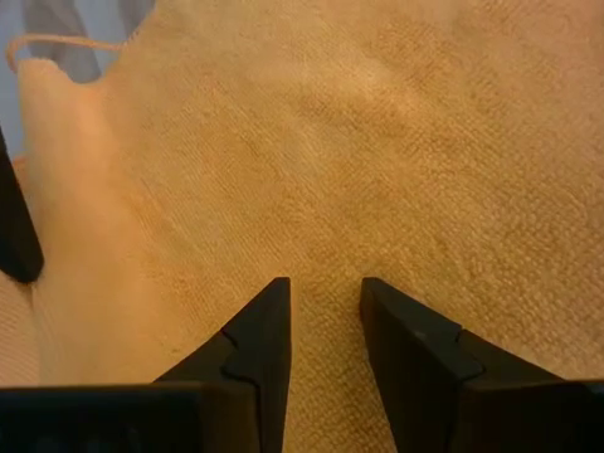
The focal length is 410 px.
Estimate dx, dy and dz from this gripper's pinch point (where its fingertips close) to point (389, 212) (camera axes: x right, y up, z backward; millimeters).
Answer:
(15, 22, -4)

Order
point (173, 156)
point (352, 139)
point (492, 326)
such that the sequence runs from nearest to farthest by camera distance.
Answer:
point (492, 326)
point (352, 139)
point (173, 156)

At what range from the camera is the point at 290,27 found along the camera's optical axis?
0.480 feet

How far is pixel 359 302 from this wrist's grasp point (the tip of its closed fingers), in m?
0.007

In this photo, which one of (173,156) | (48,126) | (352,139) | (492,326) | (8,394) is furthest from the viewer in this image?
(48,126)

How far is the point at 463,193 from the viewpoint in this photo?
0.107 m

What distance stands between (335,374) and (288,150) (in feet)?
0.229

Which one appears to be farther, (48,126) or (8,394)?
(48,126)

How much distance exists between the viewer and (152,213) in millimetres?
151

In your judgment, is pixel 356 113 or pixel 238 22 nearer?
pixel 356 113

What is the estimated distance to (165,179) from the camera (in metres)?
0.152

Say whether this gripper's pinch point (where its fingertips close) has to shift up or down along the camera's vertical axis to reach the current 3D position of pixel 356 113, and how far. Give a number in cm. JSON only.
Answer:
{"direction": "up", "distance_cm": 5.3}

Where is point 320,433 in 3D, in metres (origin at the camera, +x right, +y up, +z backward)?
(0.005, -0.053, -0.104)

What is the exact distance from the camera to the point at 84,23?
216mm

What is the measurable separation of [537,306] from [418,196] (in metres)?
0.039

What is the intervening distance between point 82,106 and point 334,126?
0.119 meters

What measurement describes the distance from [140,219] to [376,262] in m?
0.091

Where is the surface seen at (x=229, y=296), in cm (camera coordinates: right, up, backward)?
(-2.3, -2.2, -12.8)

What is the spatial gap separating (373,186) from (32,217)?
14.3 centimetres

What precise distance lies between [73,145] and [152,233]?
60 millimetres

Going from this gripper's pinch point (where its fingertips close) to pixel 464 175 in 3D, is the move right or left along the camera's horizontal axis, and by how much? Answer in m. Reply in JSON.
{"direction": "right", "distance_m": 0.034}

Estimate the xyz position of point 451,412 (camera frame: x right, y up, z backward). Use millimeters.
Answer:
(23, -28, -62)

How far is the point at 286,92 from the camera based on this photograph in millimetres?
138

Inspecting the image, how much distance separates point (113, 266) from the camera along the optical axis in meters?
0.148

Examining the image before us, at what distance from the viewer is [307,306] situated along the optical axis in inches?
4.54

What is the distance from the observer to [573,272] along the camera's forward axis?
0.093 meters

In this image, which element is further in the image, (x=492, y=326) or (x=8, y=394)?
(x=492, y=326)
